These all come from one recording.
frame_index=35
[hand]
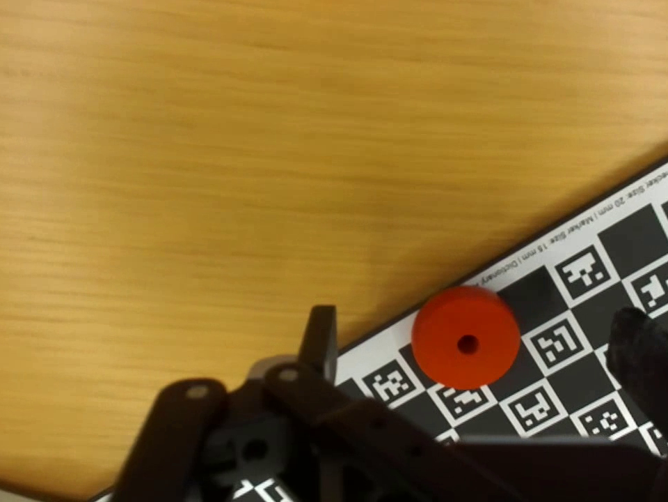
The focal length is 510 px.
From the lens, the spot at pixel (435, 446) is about 0.085 metres away.
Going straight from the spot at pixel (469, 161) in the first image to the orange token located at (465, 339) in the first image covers 0.061 metres.
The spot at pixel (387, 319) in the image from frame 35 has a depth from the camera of 0.185 metres.
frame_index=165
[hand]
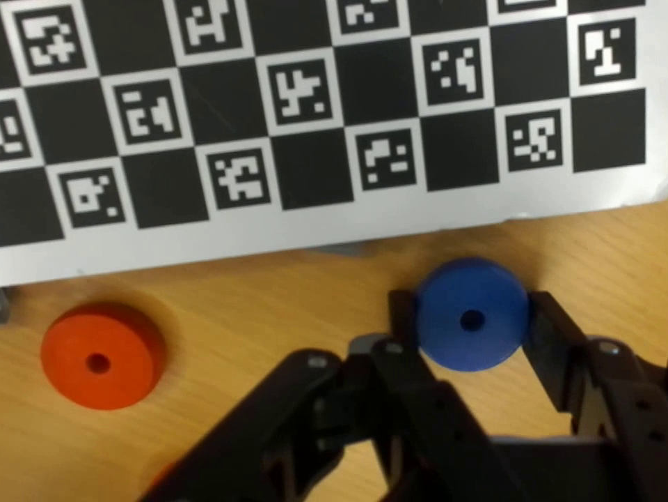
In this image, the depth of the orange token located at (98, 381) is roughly 0.173 metres.
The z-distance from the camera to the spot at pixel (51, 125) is 0.140 metres.
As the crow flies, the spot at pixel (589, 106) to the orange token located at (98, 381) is 0.170 metres.
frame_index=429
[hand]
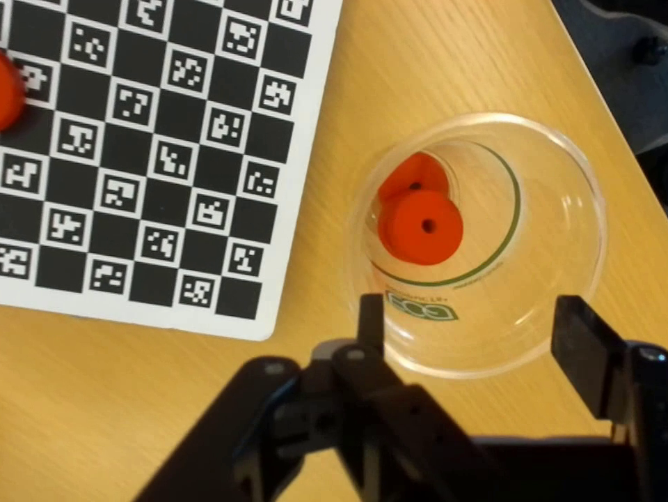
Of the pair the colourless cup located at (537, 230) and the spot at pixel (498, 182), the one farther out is the spot at pixel (498, 182).
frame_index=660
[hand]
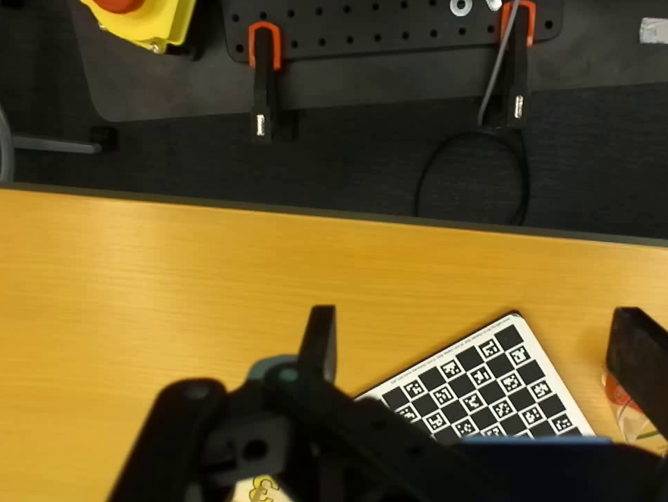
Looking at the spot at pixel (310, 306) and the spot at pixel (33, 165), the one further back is the spot at pixel (33, 165).
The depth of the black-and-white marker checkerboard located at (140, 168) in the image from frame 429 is 0.240 metres.
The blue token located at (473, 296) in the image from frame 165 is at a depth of 0.156 metres.
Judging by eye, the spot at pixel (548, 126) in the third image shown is 0.271 metres from the camera.
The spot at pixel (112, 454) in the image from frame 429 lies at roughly 0.300 metres from the camera.
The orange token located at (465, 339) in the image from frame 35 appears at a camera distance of 0.176 metres.
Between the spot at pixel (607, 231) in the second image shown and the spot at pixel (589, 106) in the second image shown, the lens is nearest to the spot at pixel (589, 106) in the second image shown.
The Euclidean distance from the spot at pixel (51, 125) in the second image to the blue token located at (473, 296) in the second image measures 0.126 metres.
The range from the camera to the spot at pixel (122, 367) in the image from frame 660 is 0.507 metres.
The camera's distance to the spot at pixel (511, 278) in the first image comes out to 0.172 metres.
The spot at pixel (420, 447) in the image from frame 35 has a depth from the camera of 0.084 metres.
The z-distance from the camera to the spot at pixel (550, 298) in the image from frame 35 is 0.174 metres.
